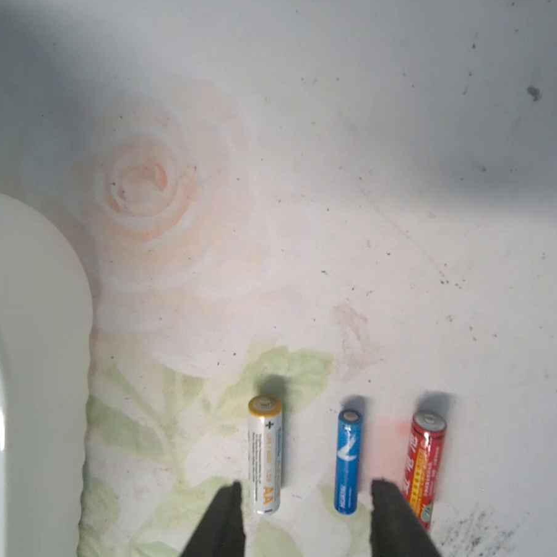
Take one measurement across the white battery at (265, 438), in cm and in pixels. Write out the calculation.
Physical size ≈ 5.0 cm
Edge pixels: (265, 395), (265, 513)
Size in the image = 513 - 395 = 118 px
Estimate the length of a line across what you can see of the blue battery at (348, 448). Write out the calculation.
Physical size ≈ 4.5 cm
Edge pixels: (345, 513), (350, 410)
Size in the image = √((350 - 345)² + (513 - 410)²) = 103 px
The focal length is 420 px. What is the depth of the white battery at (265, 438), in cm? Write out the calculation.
Depth = focal length × physical size / size in the image = 420 × 5.0 / 118 = 17.8 cm
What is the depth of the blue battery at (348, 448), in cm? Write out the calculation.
Depth = focal length × physical size / size in the image = 420 × 4.5 / 103 = 18.3 cm
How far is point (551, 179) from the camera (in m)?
0.148
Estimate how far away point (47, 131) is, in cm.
16.3
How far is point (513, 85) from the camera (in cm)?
14.2
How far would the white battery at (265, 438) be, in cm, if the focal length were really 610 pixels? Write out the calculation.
Depth = focal length × physical size / size in the image = 610 × 5.0 / 118 = 25.8 cm
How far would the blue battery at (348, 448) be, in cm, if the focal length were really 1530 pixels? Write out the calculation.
Depth = focal length × physical size / size in the image = 1530 × 4.5 / 103 = 66.8 cm
